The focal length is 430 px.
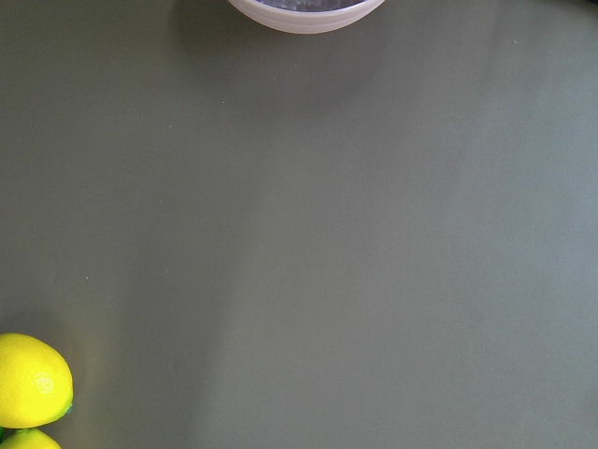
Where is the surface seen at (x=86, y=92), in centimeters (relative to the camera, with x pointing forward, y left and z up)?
(39.3, 19.5, 11.9)

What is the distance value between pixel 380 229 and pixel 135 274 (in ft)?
0.741

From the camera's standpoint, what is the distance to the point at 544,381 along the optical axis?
39.8cm

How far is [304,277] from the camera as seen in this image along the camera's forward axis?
1.293 ft

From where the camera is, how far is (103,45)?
396 millimetres

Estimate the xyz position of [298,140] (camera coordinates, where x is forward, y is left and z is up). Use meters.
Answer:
(0.399, 0.002, 0.076)

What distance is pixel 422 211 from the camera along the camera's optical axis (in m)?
0.401

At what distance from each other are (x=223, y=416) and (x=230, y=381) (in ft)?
0.104

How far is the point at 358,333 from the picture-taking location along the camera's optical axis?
39.4 cm

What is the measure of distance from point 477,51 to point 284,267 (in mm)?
274

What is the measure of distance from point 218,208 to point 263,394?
0.565 ft

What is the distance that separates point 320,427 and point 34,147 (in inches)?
14.24

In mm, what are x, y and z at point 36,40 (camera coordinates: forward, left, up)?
(394, 241, 167)

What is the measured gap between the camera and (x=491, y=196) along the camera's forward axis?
40.4cm

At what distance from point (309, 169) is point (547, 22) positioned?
271mm

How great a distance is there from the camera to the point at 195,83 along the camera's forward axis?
15.65 inches

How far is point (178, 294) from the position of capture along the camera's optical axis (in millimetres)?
389

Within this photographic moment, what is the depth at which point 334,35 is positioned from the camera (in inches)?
15.94
